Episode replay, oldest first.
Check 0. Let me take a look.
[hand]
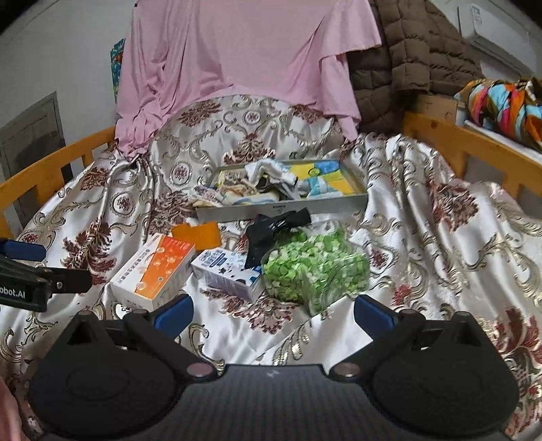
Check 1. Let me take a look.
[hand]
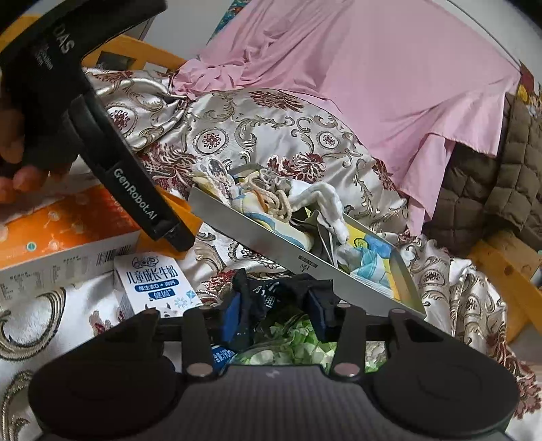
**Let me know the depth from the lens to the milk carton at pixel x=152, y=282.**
From the viewpoint of this photo, the milk carton at pixel x=152, y=282 is 16.1 cm away.

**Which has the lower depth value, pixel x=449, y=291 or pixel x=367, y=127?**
Of the two, pixel x=449, y=291 and pixel x=367, y=127, the one nearest the camera is pixel x=449, y=291.

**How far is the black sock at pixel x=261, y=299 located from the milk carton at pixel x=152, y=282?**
Between the black sock at pixel x=261, y=299 and the milk carton at pixel x=152, y=282, the distance is 8.1 cm.

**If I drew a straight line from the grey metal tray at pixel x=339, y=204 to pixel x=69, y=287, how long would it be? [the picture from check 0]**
The distance of the grey metal tray at pixel x=339, y=204 from pixel x=69, y=287 is about 44.1 cm.

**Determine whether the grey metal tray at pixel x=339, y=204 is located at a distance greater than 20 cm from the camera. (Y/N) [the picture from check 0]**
Y

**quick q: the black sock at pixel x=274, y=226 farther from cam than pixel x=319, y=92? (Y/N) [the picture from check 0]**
N

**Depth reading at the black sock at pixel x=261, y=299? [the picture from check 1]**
From where the picture was taken, the black sock at pixel x=261, y=299 is about 13.9 cm away.

